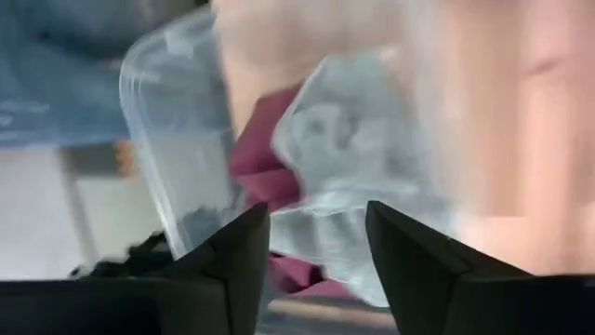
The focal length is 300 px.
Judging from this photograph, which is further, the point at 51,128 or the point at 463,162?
the point at 51,128

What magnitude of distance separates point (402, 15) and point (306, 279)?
0.845ft

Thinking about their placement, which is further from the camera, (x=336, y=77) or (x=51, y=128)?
(x=51, y=128)

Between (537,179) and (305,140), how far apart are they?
19.4cm

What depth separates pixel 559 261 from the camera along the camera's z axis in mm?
254

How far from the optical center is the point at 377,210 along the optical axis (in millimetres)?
96

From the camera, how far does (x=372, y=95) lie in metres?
0.253

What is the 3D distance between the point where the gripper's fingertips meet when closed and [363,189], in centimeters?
15.1

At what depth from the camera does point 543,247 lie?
10.07 inches

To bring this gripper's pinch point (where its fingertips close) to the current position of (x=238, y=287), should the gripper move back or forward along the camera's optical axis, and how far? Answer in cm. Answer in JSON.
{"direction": "back", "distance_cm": 4.1}

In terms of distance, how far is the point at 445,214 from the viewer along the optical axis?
0.271 m

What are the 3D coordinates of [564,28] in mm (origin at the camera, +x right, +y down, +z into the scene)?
(195, -100, 218)

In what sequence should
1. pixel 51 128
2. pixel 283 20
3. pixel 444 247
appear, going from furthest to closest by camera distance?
pixel 51 128, pixel 283 20, pixel 444 247

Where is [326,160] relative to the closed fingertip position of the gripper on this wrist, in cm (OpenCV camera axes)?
(1.4, -2.3, 14.1)

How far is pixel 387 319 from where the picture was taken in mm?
330

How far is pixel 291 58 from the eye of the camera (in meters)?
0.294

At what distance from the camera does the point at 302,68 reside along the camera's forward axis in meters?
0.292

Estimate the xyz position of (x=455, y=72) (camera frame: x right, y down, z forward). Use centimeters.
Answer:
(13.1, -7.8, 24.8)

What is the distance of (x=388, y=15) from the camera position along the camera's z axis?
25.6 centimetres

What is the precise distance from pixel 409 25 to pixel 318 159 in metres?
0.137

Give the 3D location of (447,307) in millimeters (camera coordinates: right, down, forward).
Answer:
(30, 28, 60)

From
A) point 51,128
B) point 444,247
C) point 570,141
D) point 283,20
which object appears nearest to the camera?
point 444,247

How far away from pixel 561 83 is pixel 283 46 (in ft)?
0.756

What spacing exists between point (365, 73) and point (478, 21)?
0.094 m

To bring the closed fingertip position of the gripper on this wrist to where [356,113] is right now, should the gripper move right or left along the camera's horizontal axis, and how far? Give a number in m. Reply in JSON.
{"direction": "right", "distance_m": 0.039}

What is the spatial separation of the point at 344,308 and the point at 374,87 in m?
0.246

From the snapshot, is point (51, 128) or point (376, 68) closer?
point (376, 68)
